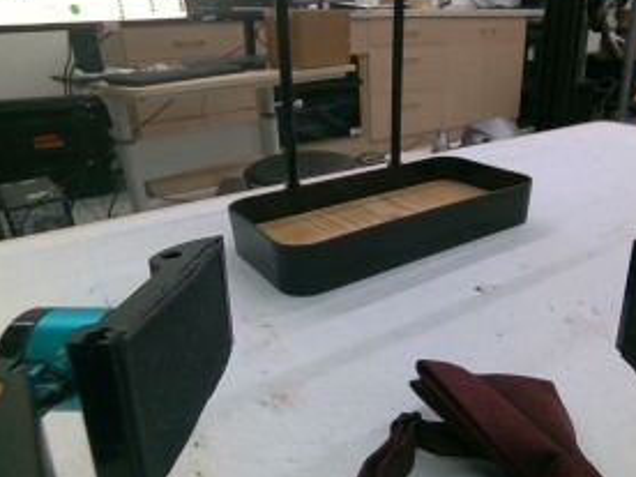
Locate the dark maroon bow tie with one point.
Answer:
(515,438)

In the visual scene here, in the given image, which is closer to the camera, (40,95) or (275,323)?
(275,323)

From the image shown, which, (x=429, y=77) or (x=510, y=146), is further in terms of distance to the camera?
(x=429, y=77)

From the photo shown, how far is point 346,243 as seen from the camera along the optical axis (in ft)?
0.90

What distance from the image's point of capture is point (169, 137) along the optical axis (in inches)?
75.45

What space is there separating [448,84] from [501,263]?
302.4 centimetres

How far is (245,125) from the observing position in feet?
6.84

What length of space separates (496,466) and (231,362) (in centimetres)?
12.0

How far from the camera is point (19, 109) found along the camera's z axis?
8.193ft

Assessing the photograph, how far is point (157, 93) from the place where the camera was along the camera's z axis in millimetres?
1380

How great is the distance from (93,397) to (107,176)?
2877mm

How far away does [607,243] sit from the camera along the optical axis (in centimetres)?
30.8

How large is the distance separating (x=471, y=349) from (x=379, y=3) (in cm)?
287.5

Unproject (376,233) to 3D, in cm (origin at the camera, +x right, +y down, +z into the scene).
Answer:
(3.4, -0.3, 28.3)

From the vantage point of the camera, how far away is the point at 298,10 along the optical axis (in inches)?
64.06

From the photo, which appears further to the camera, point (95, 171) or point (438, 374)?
point (95, 171)

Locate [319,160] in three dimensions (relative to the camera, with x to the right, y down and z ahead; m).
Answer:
(0.007, -0.226, 1.458)

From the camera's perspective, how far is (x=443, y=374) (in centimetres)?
16.2
